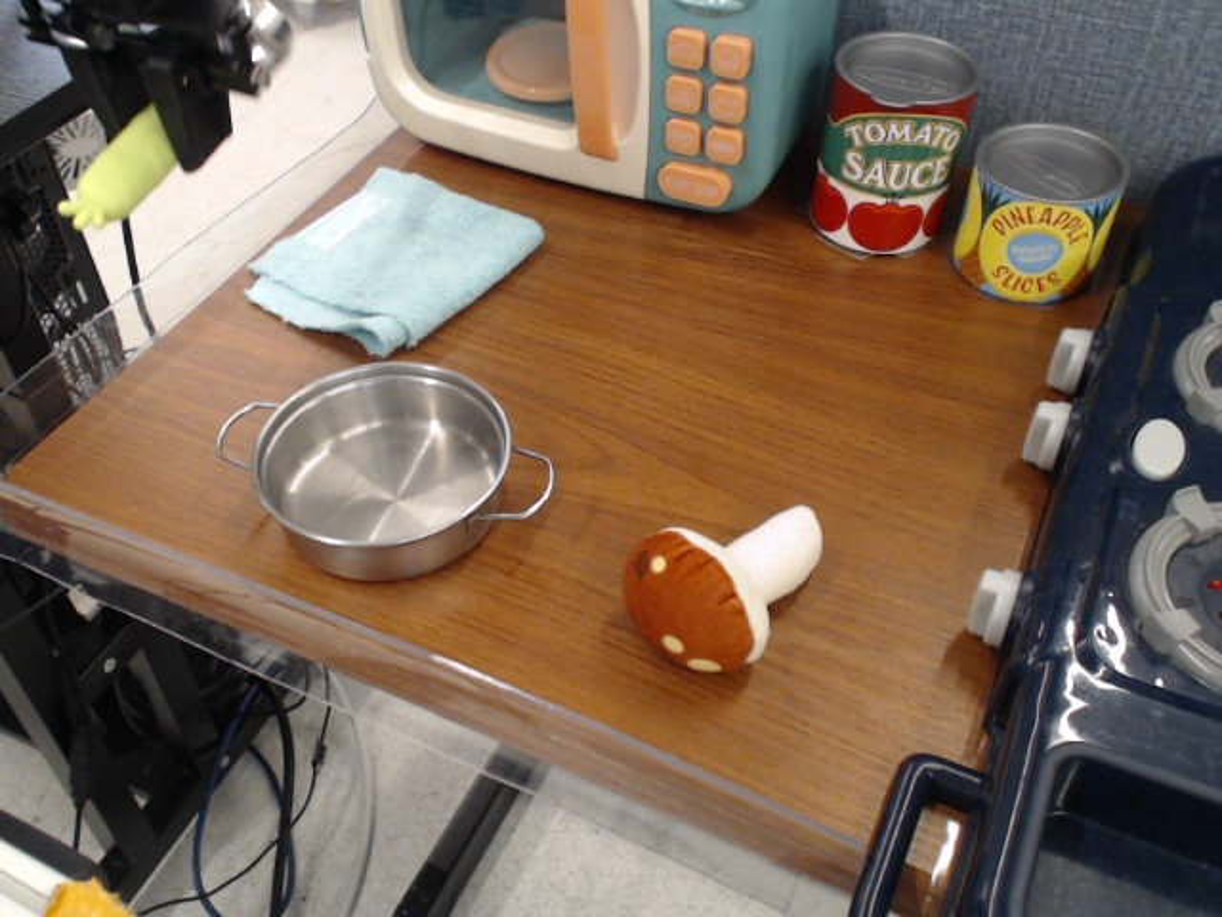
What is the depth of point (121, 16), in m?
0.40
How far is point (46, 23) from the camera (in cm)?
42.5
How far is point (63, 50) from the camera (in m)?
0.42
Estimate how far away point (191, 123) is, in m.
0.42
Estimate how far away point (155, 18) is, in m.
0.40
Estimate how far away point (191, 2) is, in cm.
39.9
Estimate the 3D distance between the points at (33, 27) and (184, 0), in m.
0.07
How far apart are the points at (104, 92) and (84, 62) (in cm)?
1.3
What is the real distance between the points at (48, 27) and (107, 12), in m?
0.04
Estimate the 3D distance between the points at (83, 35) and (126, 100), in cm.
3.0
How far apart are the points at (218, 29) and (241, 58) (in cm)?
1.4
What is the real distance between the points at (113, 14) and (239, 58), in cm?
4.3
